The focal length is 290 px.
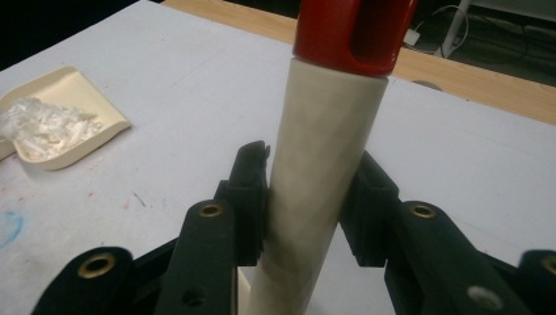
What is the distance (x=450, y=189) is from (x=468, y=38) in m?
1.737

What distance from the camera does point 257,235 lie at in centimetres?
8.0

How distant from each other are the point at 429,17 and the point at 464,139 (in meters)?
1.556

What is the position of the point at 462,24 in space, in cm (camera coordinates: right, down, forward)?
(88.4, -63.6, 135.3)

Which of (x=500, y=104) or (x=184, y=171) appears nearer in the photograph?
(x=184, y=171)

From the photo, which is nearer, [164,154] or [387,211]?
[387,211]

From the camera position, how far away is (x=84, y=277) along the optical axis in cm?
5.4

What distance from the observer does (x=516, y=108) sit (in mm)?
321

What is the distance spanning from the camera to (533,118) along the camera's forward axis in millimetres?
307

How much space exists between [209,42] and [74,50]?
0.225m

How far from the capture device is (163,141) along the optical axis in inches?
12.30

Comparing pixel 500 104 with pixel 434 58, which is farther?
pixel 434 58

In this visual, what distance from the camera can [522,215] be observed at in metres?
0.226

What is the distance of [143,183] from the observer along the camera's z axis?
279mm

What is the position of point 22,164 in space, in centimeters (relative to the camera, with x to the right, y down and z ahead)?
(-27.7, 0.8, 30.8)

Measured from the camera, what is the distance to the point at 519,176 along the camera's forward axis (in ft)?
0.813

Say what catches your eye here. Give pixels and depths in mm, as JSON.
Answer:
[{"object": "dustpan", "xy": [72, 92], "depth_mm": 386}]

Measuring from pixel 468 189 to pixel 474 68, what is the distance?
21.2 cm
